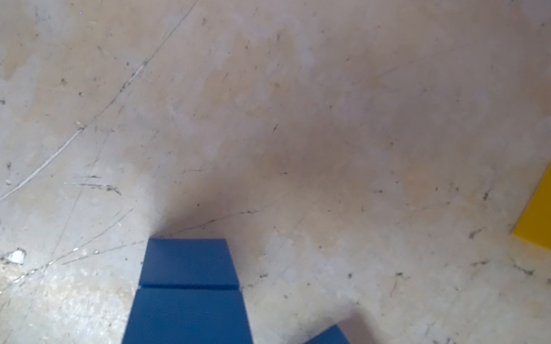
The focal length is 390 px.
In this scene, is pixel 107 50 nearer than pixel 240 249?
Yes

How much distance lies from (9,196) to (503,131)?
0.647ft

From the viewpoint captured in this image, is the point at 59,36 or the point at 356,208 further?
the point at 356,208

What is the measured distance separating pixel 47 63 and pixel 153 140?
48 millimetres

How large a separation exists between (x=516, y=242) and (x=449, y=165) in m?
0.044

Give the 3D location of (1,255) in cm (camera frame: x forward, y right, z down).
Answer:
(13.4, -11.1, 3.2)

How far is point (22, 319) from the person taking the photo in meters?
0.140

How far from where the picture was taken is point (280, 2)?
14.9 cm

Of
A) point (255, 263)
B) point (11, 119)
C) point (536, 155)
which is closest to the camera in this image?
point (11, 119)

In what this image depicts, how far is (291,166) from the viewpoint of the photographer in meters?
0.159

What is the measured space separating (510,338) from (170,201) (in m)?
0.158

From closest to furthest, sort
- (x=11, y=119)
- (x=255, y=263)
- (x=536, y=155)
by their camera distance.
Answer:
(x=11, y=119)
(x=255, y=263)
(x=536, y=155)

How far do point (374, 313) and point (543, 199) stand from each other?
3.01 inches

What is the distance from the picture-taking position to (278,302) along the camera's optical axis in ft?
0.548

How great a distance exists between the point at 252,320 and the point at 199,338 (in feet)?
0.262

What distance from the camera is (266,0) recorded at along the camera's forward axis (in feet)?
0.483

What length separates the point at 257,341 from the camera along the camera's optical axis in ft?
0.550

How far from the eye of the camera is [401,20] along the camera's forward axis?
0.161 metres

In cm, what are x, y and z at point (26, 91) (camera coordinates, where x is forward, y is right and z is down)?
(12.8, -9.4, -2.9)

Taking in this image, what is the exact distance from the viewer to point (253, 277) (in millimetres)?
163

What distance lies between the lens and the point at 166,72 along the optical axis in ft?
0.464

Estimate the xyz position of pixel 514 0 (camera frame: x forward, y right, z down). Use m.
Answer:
(0.171, 0.085, -0.060)

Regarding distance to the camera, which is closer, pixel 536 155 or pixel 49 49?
pixel 49 49
